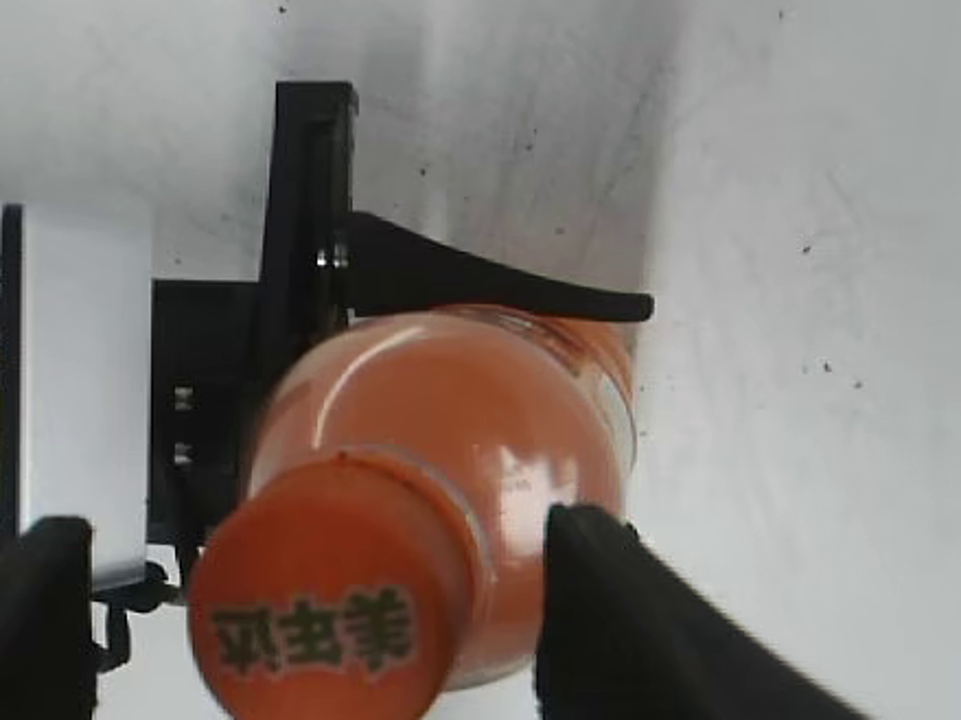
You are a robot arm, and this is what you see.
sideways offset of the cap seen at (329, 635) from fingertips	Right 0.1 centimetres.
